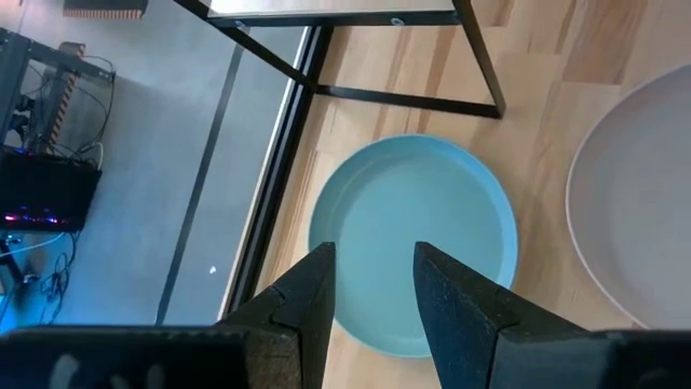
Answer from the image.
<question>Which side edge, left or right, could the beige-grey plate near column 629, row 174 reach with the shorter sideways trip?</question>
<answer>right</answer>
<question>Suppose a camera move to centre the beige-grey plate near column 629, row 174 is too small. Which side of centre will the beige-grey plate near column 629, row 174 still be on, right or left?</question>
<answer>right</answer>
